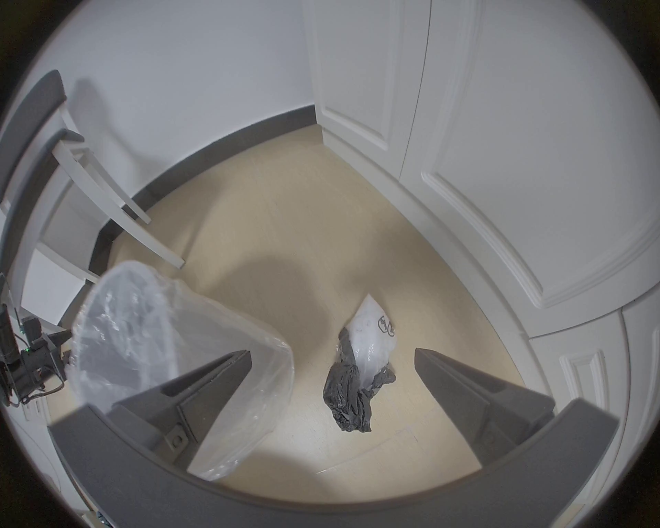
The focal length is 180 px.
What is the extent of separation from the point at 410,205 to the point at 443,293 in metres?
0.20

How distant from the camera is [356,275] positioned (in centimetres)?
35.8

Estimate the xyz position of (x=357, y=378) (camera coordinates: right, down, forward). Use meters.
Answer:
(0.033, 0.136, 0.191)

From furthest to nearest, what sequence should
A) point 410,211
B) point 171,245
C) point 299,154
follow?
point 299,154, point 171,245, point 410,211

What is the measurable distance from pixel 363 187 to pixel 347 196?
60mm

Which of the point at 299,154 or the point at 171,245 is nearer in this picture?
the point at 171,245

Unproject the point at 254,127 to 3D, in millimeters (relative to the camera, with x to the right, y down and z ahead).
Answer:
(-304, -554, 570)

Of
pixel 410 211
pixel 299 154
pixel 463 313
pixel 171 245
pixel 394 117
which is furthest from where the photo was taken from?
pixel 299 154

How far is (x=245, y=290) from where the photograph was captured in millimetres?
360

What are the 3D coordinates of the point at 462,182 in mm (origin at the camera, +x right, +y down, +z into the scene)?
(203, -126, 217)

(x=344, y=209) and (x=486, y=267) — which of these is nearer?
(x=486, y=267)

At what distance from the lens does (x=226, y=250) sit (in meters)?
0.41

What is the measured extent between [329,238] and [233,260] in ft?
0.77

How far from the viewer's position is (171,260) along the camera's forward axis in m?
0.36

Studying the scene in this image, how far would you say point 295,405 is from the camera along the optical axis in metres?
0.26

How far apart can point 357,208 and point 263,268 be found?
270mm

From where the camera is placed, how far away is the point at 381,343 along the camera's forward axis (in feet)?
0.77

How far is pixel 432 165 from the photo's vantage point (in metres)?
0.25

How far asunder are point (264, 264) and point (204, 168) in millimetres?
587

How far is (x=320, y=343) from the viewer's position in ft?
1.00

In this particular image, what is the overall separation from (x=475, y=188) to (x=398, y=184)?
18.9cm

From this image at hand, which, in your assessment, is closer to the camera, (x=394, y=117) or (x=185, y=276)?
(x=394, y=117)

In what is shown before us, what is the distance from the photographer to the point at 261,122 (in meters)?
0.57
